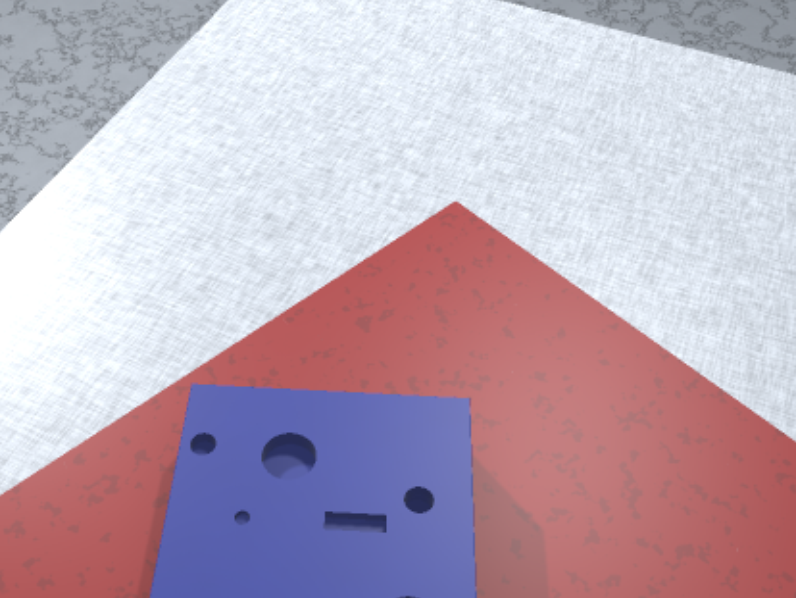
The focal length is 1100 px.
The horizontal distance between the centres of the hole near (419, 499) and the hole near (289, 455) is 8 cm.
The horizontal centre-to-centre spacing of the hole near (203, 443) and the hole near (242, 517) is 6 cm.
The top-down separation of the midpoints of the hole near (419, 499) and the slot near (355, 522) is 4 cm.
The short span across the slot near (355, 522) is 1 cm.
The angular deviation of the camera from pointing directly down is 42 deg.
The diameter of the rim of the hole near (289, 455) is 3 cm.
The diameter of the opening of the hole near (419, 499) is 2 cm.
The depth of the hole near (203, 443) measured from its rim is 1 cm.
